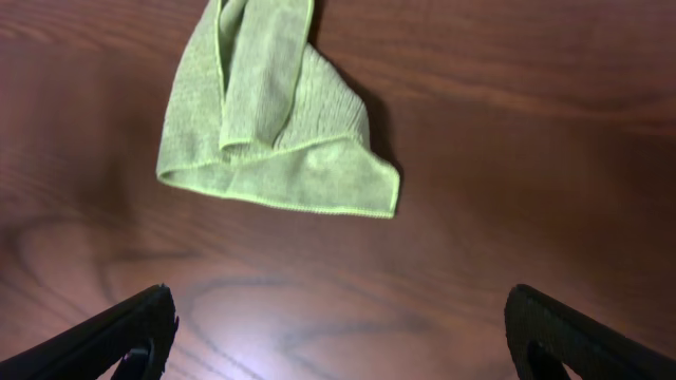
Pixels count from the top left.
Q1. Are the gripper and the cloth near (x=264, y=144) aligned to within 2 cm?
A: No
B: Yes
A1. A: No

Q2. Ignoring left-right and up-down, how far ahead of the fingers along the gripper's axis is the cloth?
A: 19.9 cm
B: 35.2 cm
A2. A: 19.9 cm

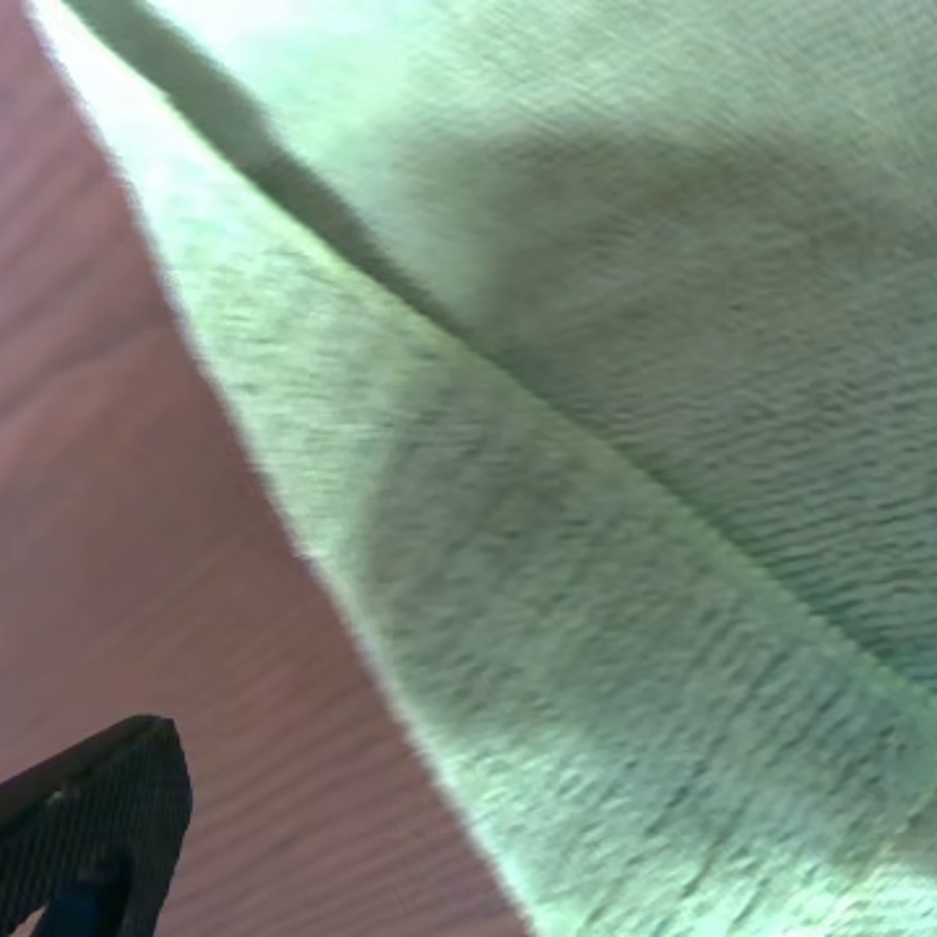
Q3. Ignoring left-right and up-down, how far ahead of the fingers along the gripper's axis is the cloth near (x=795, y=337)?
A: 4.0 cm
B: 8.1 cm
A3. A: 4.0 cm

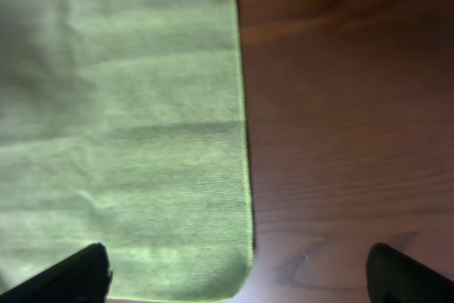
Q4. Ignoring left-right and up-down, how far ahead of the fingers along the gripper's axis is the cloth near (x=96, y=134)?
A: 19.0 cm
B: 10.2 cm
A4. A: 19.0 cm

